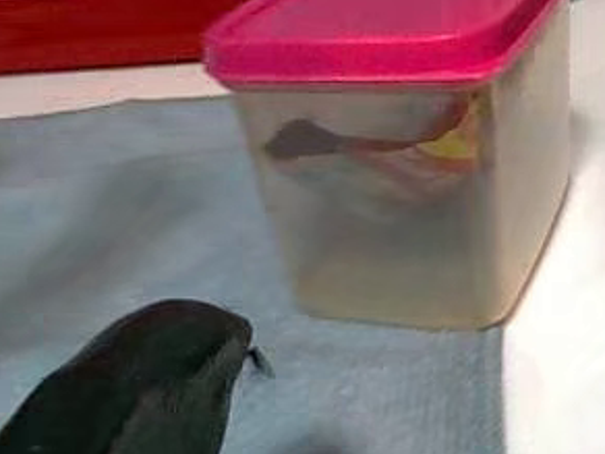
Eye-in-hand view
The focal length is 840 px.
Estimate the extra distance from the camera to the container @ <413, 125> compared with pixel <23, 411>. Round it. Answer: 8 centimeters
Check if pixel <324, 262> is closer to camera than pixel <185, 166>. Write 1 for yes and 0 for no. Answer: 1
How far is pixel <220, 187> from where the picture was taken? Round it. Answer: 26 centimeters
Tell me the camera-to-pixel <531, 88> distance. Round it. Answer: 18 centimeters
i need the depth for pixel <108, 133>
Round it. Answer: 32 centimeters
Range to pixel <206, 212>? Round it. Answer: 25 centimeters
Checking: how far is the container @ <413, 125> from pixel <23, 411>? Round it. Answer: 10 centimeters
